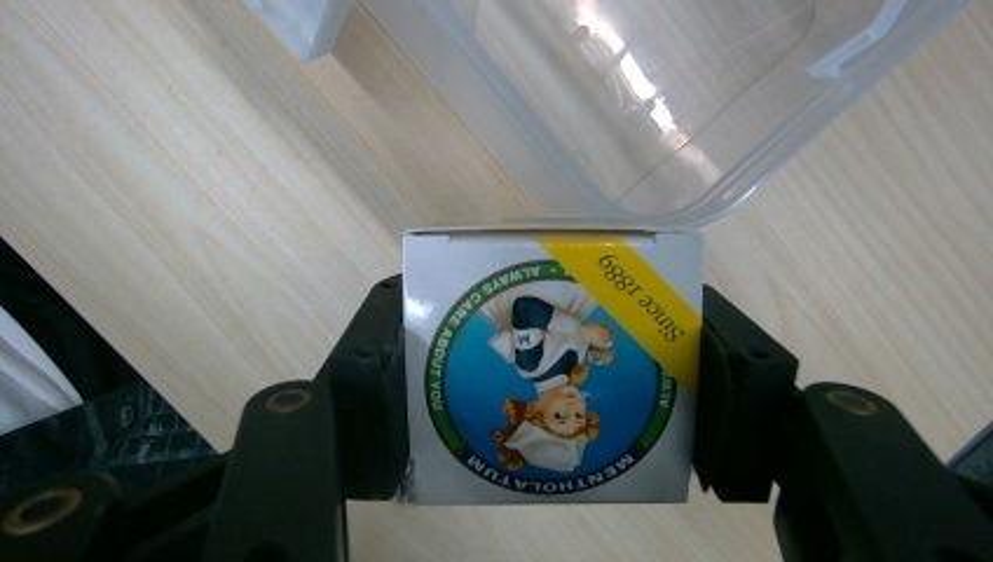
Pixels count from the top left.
Question: What does the small box near (x=553, y=321) measure across? Tell me briefly.
Answer: Best guess: 1.7 in.

Question: Estimate the camera's range to the small box near (x=553, y=321). Answer in a sentence.
Answer: It's 2.9 in away.

